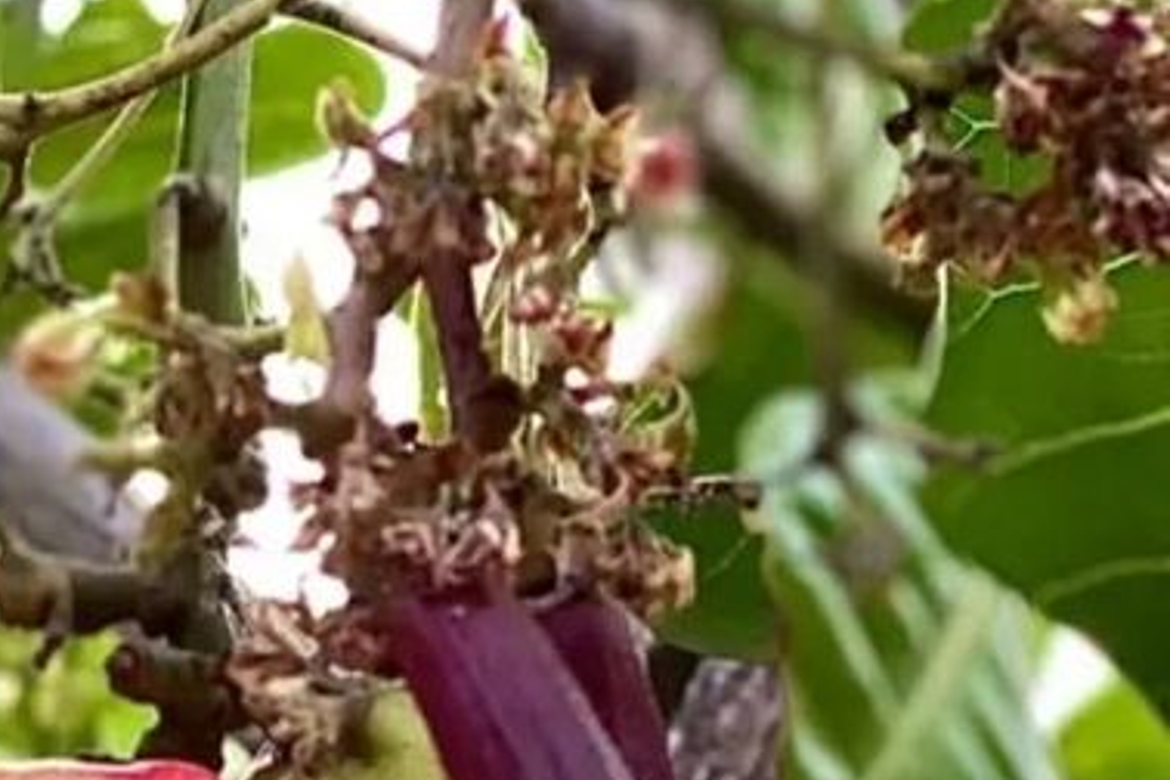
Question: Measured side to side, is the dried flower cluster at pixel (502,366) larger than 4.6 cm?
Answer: No

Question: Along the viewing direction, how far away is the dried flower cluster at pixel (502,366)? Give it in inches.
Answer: 16.9

